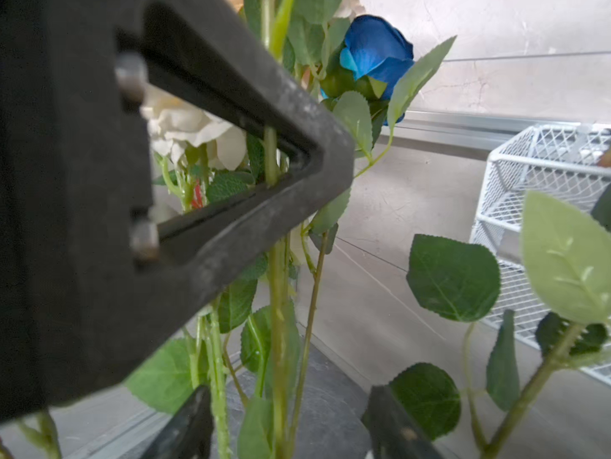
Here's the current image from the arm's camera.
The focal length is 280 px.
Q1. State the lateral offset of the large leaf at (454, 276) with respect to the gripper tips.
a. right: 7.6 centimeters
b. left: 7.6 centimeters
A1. a

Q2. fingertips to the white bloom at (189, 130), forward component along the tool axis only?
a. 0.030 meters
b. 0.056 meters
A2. b

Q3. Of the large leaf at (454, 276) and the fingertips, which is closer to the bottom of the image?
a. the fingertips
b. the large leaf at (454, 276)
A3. a

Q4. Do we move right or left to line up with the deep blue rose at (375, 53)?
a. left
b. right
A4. b

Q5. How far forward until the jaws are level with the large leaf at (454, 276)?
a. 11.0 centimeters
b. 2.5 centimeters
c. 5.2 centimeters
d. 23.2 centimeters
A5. c

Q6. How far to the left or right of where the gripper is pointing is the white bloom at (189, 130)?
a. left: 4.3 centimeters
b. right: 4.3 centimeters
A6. a

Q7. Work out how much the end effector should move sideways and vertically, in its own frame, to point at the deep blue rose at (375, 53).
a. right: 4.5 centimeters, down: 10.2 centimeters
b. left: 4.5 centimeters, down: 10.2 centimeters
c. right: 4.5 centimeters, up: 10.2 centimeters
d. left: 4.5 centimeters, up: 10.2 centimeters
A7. c

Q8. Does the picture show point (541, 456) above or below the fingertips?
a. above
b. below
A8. b

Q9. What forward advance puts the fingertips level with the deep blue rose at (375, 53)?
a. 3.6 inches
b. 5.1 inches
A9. b

